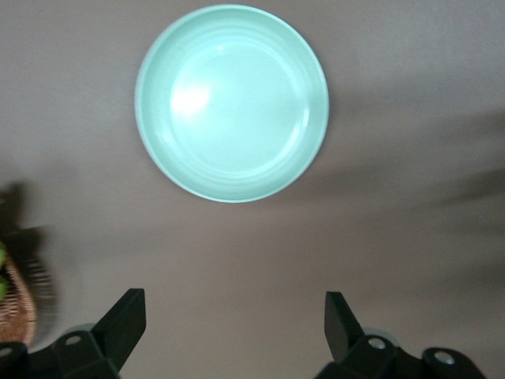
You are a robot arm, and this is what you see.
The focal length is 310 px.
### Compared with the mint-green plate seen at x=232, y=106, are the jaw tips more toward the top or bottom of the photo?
Bottom.

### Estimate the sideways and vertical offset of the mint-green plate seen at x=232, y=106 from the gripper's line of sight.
1.5 cm to the left, 14.2 cm up.

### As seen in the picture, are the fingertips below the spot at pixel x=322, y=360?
No.

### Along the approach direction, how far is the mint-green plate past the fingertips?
18.6 cm.

